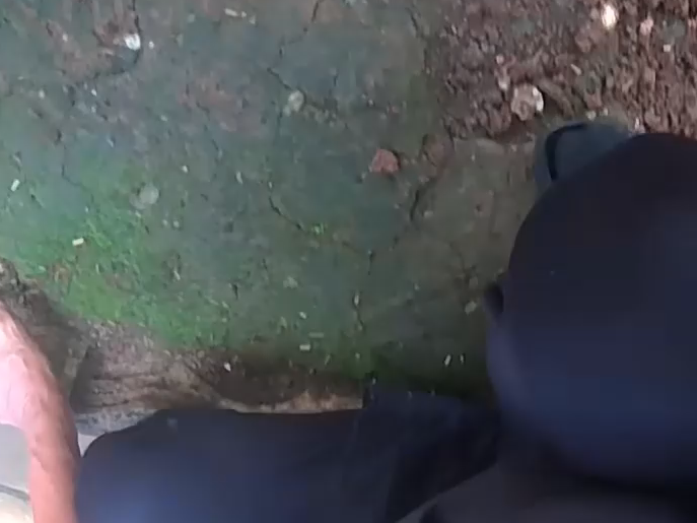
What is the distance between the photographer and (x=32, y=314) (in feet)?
1.72

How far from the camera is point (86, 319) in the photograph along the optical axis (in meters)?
0.53

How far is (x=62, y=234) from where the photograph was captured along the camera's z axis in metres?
0.49

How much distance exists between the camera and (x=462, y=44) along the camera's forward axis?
46.2 centimetres

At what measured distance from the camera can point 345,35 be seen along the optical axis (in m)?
0.43

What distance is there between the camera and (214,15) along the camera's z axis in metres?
0.41

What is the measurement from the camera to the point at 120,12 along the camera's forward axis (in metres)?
0.41

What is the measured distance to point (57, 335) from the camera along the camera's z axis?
52.9 cm

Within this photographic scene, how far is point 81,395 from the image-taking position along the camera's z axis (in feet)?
1.61

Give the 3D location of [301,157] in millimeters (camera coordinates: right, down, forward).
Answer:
(-37, -76, 463)

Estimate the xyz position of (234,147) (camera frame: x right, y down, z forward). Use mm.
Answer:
(-87, -83, 453)

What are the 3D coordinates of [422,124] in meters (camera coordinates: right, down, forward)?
(0.055, -0.105, 0.469)
